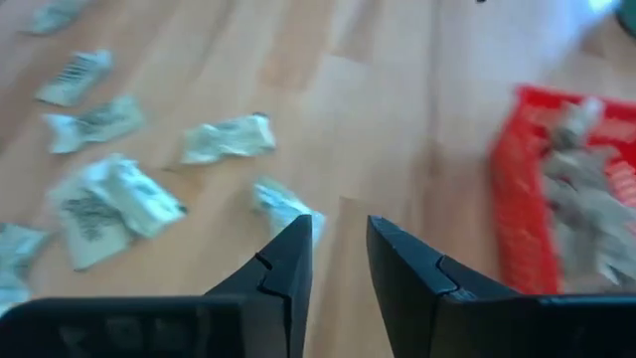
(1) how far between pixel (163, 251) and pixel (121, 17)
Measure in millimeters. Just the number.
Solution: 213
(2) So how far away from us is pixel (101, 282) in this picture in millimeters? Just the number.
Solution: 179
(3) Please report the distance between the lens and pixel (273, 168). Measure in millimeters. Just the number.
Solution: 221
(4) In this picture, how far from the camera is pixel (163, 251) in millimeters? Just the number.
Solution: 190
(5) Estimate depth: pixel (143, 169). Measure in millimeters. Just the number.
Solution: 212
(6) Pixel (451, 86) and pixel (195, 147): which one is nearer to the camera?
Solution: pixel (195, 147)
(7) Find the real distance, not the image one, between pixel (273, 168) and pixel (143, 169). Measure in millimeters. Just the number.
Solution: 85
